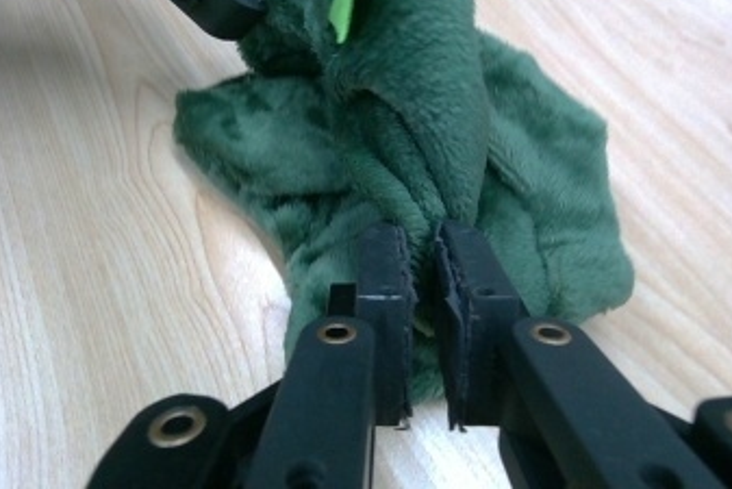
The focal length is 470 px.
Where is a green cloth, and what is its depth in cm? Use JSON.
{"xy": [405, 124], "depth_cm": 10.8}
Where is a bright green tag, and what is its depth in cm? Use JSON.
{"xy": [344, 16], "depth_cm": 11.1}
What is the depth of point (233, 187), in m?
0.177
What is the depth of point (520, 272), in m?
0.113
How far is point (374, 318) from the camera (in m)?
0.077
